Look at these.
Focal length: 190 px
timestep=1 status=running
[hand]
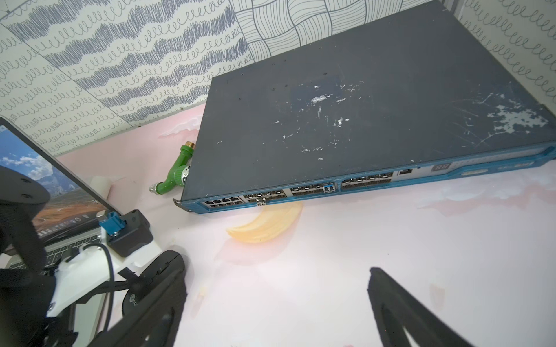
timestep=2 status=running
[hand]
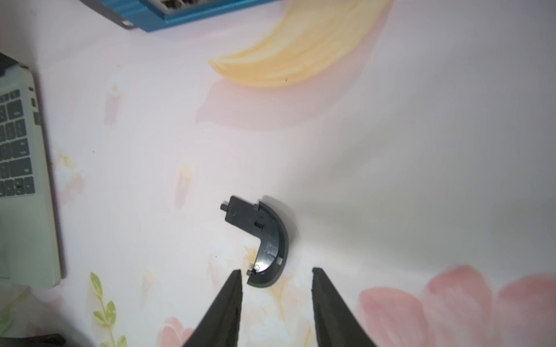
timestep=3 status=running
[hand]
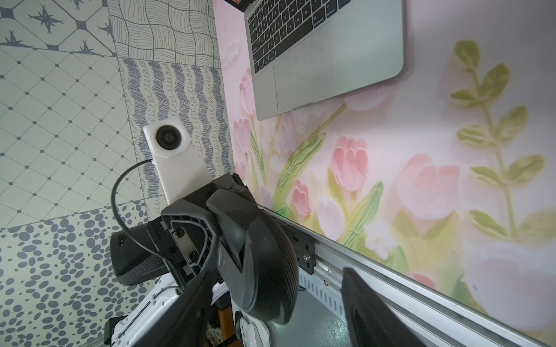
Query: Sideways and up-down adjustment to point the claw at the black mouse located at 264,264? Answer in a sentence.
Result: Aligning the claw with the black mouse located at 264,264 in the gripper's own frame takes 6 mm to the left and 8 mm up.
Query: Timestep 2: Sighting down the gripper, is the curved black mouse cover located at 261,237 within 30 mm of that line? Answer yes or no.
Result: Yes.
